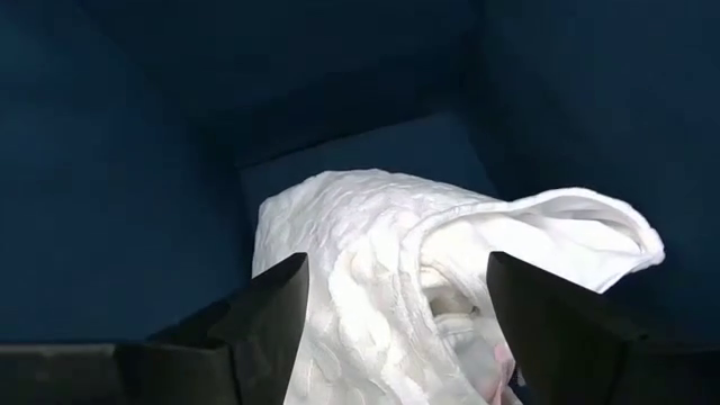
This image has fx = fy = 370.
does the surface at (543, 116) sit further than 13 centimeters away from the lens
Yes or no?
yes
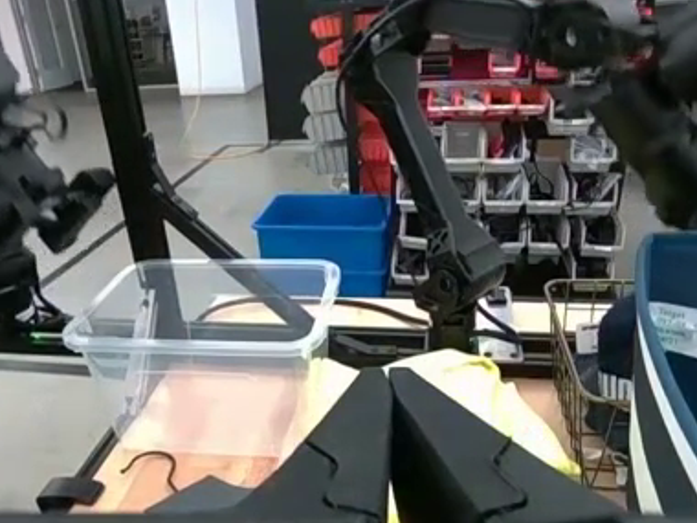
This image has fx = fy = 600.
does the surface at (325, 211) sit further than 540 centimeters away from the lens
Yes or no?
no
